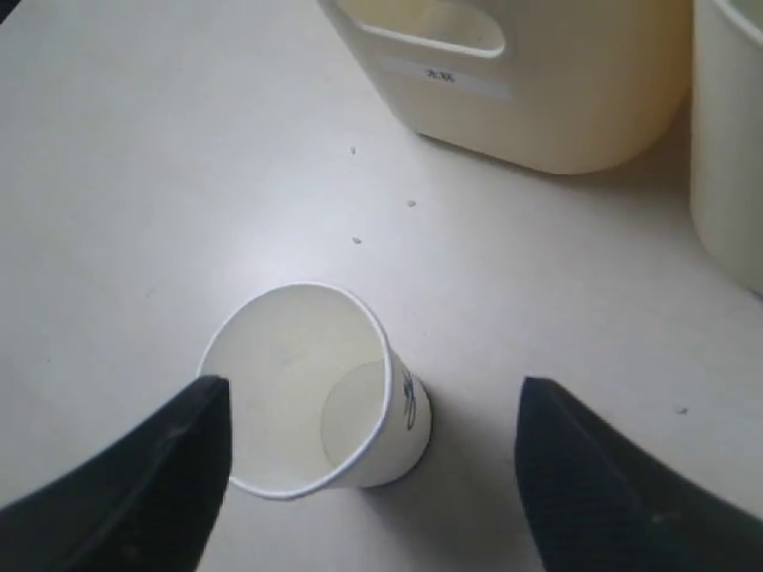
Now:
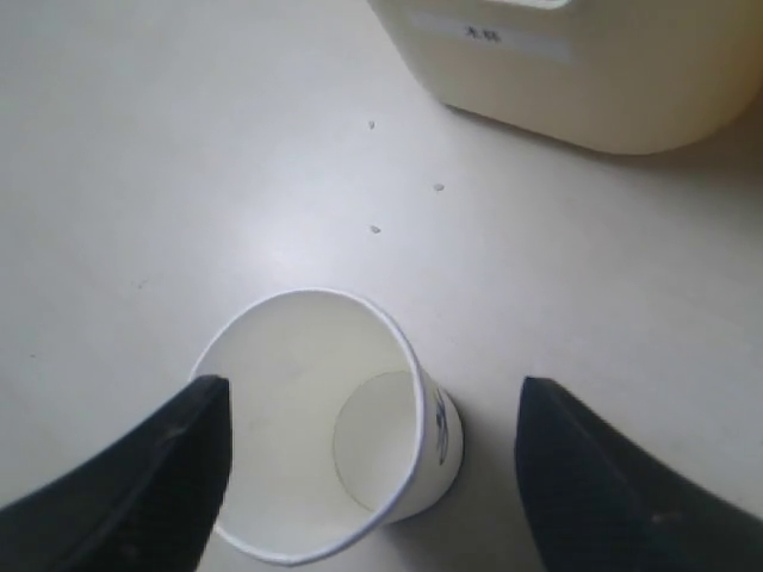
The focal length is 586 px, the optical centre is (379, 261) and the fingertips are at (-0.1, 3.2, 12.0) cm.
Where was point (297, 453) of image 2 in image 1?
[289, 430]
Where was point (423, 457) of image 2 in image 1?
[391, 415]
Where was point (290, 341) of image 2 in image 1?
[283, 331]
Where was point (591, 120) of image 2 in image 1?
[535, 145]
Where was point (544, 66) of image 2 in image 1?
[492, 102]
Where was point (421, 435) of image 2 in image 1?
[388, 398]
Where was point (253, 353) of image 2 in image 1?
[251, 342]
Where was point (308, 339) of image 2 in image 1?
[298, 329]
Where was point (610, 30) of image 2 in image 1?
[539, 74]
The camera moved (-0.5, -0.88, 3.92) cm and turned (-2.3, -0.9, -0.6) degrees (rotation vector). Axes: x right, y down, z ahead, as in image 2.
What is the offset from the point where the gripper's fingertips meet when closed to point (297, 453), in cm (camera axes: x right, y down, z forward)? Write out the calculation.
Match in image 1: (289, 430)
Lens distortion: small
With the camera's turn undone = (289, 430) rotated by (2.3, 0.9, 0.6) degrees = (298, 404)
Shift in y = 404 − 453 = -49 px
Pixels from centre = 404 − 261 = 143 px
Depth = (focal length × move down − pixels from centre × move ahead) / shift = (586 × (-0.88) − 143 × 3.92) / (-49) = (-515.68 − 560.56) / (-49) = -1076.24 / (-49) = 22.0 cm
Right of the camera = (x − centre x) × depth / focal length = (297 − 379) × 22.0 / 586 = -3.1 cm
Down from the camera = (y − centre y) × depth / focal length = (453 − 261) × 22.0 / 586 = 7.2 cm
From the fingertips = (right, down, depth) − fingertips = (-3.1, 7.2, 22.0) − (-0.1, 3.2, 12.0) = (-3.0, 4.0, 10.0) cm
Is that point where the fingertips would close? no
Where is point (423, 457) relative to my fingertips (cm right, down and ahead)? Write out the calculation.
Match in image 1: (391, 415)
Lens distortion: small
With the camera's turn undone = (391, 415) rotated by (2.3, 0.9, 0.6) degrees = (399, 390)
Shift in y = 390 − 457 = -67 px
Pixels from centre = 390 − 261 = 129 px
Depth = (focal length × move down − pixels from centre × move ahead) / shift = (586 × (-0.88) − 129 × 3.92) / (-67) = (-515.68 − 505.68) / (-67) = -1021.36 / (-67) = 15.2 cm
Right of the camera = (x − centre x) × depth / focal length = (423 − 379) × 15.2 / 586 = 1.1 cm
Down from the camera = (y − centre y) × depth / focal length = (457 − 261) × 15.2 / 586 = 5.1 cm
From the fingertips = (right, down, depth) − fingertips = (1.1, 5.1, 15.2) − (-0.1, 3.2, 12.0) = (1.2, 1.9, 3.2) cm
Is that point where the fingertips would close? no
